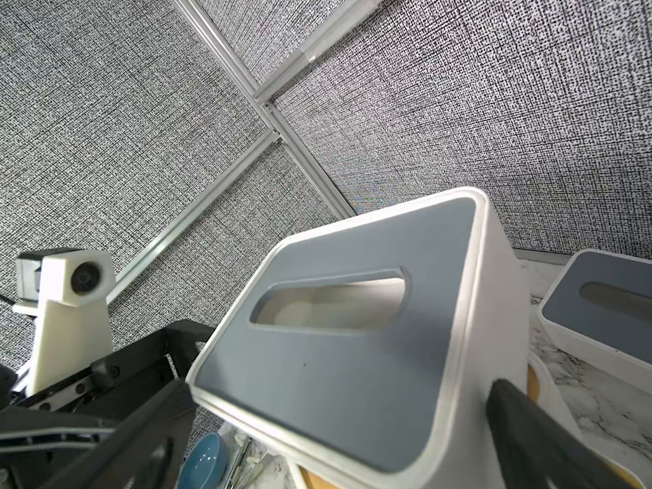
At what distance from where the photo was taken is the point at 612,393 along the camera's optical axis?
348 mm

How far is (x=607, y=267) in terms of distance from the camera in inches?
14.68

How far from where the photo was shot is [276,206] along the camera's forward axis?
854mm

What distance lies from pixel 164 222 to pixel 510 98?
725 millimetres

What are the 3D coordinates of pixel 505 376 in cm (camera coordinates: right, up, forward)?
(7.0, -4.8, 11.7)

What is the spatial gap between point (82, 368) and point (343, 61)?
1.760ft

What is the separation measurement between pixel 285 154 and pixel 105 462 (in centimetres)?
83.2

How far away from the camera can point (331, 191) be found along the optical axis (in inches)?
35.26

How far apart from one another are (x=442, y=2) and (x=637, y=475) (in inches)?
20.68

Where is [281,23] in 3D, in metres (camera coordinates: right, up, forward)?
(-0.083, 0.394, 0.566)

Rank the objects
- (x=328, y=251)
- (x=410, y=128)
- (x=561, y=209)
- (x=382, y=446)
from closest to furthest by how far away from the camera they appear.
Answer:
1. (x=382, y=446)
2. (x=328, y=251)
3. (x=561, y=209)
4. (x=410, y=128)

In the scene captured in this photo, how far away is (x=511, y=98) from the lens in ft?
1.231

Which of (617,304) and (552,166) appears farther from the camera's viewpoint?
(552,166)

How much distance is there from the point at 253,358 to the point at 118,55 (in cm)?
77.1

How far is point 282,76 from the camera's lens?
62.8 cm

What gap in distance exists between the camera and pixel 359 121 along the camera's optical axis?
0.623m

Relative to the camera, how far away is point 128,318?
71.8 cm

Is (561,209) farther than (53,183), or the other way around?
(53,183)

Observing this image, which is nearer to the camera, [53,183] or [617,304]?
[617,304]

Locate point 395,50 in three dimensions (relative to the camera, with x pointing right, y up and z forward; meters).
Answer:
(0.109, 0.281, 0.452)

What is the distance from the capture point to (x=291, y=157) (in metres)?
0.857

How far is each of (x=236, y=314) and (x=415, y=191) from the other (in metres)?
0.533

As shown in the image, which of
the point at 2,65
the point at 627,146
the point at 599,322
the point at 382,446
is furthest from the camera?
the point at 2,65
